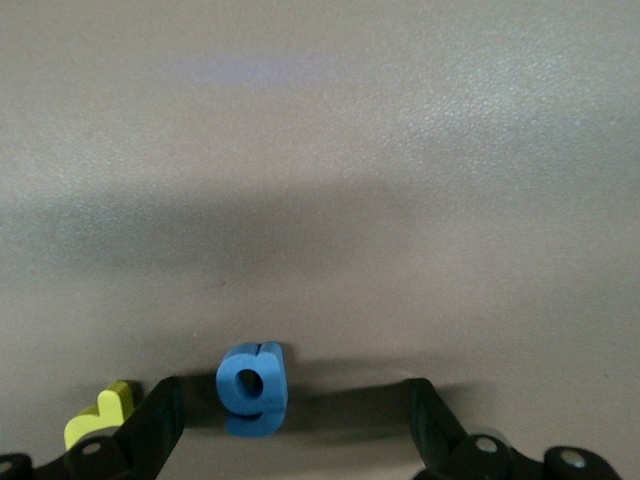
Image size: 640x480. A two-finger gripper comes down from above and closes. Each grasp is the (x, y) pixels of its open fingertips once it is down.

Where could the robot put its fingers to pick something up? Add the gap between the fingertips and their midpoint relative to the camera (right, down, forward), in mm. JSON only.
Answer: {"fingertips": [[192, 392], [317, 383]], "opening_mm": 46, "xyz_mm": [-24, 53, 140]}

